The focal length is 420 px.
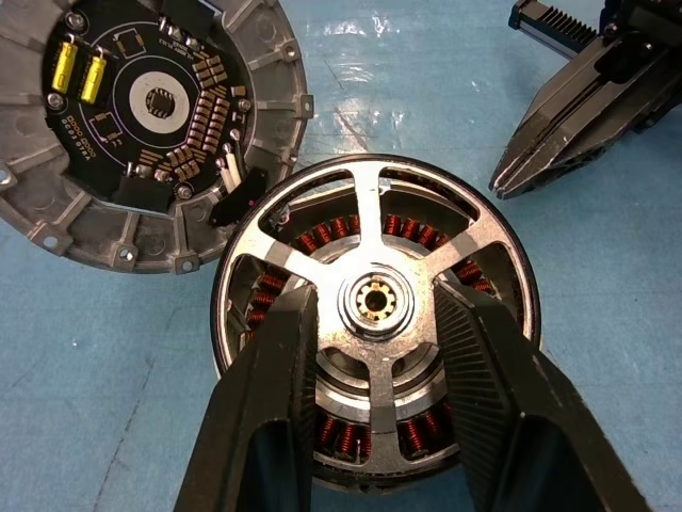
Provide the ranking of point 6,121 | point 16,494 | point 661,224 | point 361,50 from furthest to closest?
1. point 361,50
2. point 661,224
3. point 16,494
4. point 6,121

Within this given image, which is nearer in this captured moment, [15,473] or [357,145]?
[15,473]

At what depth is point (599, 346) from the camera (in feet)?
0.47

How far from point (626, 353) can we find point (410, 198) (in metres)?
0.09

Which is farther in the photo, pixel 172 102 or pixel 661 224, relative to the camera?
pixel 661 224

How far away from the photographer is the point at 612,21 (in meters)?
0.15

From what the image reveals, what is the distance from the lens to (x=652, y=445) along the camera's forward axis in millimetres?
127

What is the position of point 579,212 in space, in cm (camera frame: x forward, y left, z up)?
(16.9, -9.7, 2.0)

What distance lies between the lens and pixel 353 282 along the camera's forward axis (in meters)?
0.11

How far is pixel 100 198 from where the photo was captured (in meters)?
0.10

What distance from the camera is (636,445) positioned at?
0.418ft

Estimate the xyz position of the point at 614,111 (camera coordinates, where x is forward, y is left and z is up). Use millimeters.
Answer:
(139, -92, 51)

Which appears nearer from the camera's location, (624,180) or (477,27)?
(624,180)

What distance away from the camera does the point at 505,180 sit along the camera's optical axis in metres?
0.15

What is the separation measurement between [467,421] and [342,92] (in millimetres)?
175

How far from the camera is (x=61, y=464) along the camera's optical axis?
138 millimetres

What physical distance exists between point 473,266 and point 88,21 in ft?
0.39

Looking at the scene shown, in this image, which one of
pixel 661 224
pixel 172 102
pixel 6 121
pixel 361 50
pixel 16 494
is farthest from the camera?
pixel 361 50

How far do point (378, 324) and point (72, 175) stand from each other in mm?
83

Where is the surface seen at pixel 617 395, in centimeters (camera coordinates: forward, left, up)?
(13.4, -9.0, -4.4)

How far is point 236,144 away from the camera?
124mm

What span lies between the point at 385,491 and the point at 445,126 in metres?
0.16

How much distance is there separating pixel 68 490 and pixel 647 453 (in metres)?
0.18
